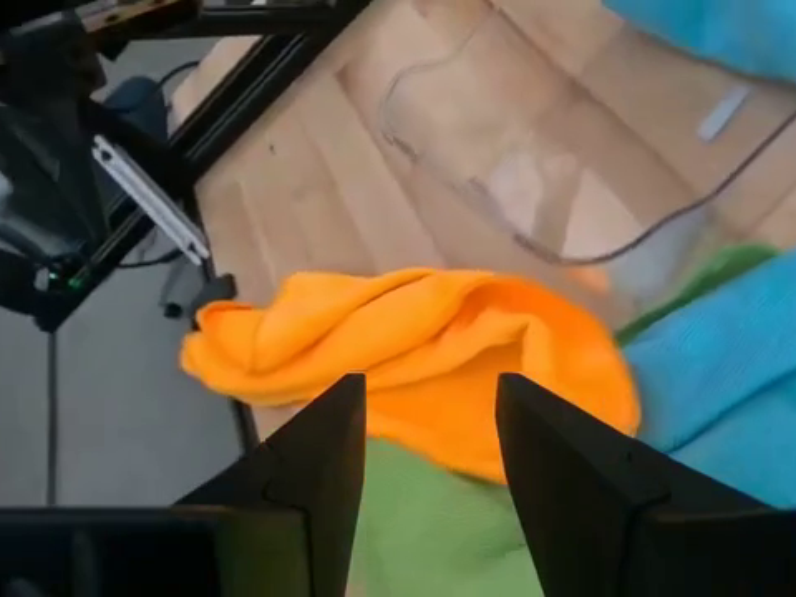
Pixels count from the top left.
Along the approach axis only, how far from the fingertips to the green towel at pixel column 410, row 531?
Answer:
~10.6cm
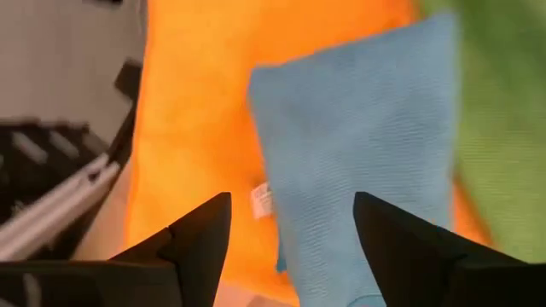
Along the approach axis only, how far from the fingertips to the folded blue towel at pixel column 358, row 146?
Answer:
~4.3cm
